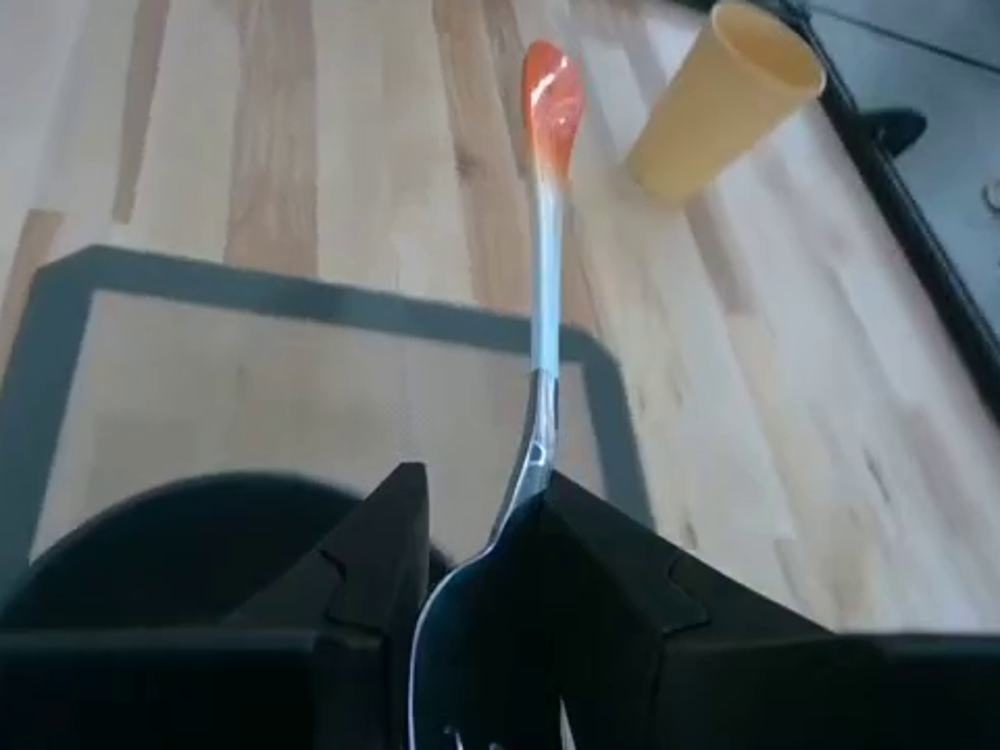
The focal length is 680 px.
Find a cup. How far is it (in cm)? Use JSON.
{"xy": [748, 76], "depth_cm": 38.4}
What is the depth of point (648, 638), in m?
0.06
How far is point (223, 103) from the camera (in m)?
0.38
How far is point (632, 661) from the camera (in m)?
0.07
